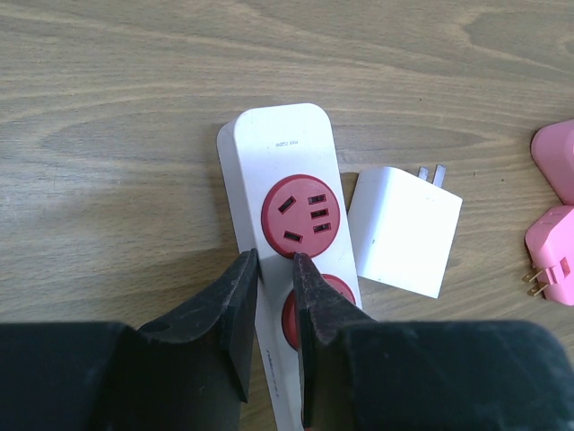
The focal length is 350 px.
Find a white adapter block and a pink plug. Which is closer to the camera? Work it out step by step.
White adapter block: pixel (404, 217), depth ≈ 17.2 cm
Pink plug: pixel (549, 237), depth ≈ 24.2 cm
Compare the depths: 17.2 < 24.2
Closer to the camera: white adapter block
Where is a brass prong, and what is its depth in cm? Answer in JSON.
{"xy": [534, 273], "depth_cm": 25.9}
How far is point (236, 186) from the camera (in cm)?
14.7
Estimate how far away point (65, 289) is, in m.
0.14
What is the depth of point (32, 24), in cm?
13.4
